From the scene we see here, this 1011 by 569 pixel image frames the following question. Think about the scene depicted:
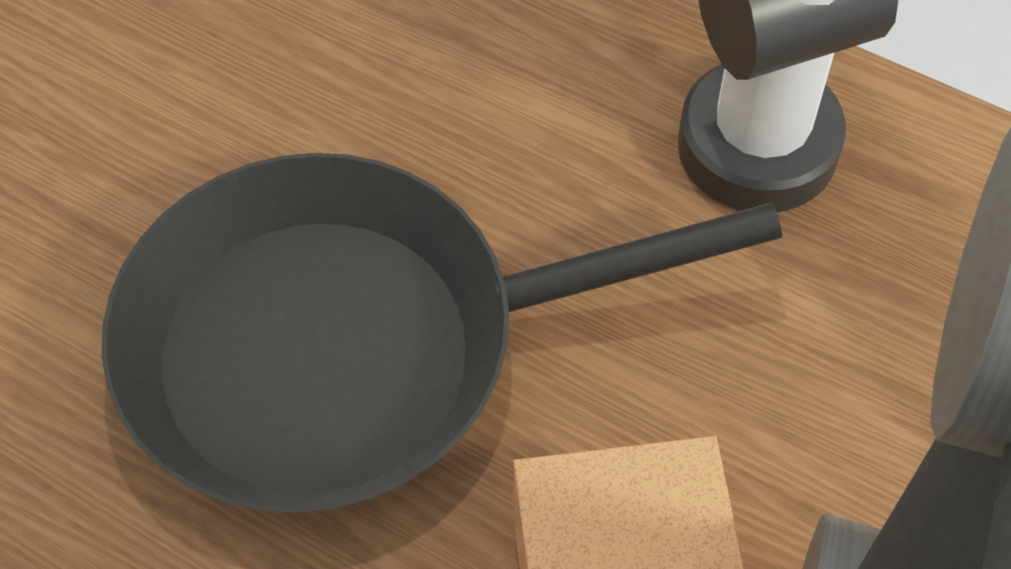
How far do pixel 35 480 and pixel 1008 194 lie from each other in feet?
2.098

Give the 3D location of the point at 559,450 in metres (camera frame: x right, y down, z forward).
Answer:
(0.032, 0.098, 0.896)

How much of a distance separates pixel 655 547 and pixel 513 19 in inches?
17.31

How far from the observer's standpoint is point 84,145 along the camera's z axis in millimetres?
1008

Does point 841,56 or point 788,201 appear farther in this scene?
point 841,56

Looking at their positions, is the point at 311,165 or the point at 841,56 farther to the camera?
the point at 841,56

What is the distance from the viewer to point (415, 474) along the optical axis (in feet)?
2.758

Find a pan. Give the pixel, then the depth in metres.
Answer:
[332, 325], 0.934 metres

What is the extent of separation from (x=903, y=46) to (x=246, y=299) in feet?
3.647

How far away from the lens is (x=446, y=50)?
1.045 meters

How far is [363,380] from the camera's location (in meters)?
0.915

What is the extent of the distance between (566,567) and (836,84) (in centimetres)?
43.3

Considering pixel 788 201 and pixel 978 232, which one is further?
pixel 788 201

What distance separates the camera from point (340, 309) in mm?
940

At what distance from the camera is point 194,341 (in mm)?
929

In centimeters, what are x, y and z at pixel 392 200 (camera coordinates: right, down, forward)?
(-7.2, -5.3, 95.2)

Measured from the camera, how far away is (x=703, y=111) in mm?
975

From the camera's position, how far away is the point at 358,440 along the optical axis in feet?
2.939
